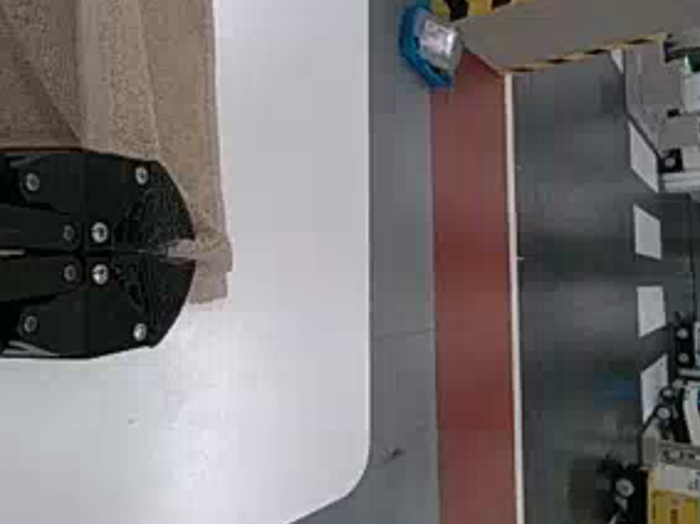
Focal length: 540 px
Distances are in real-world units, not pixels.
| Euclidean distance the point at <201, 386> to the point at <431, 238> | 6 feet |
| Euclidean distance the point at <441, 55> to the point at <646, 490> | 13 feet |
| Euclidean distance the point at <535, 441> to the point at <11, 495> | 11 feet |
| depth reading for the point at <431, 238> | 7 feet |
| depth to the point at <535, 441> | 10 feet |
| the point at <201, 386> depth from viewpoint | 1 foot |
